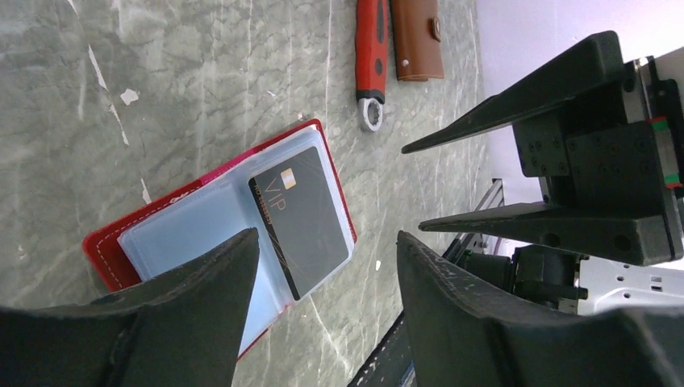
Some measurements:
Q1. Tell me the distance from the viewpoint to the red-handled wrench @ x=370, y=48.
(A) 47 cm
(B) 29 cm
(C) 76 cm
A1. B

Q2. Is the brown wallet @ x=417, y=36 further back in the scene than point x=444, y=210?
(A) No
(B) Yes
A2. A

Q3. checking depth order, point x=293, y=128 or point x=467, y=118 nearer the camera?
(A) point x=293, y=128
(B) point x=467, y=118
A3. B

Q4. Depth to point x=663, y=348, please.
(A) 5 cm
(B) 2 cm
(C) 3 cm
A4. C

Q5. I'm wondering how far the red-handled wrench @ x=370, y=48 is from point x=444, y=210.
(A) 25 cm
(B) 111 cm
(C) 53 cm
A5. A

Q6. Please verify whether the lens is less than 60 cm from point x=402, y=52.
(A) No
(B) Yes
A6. B

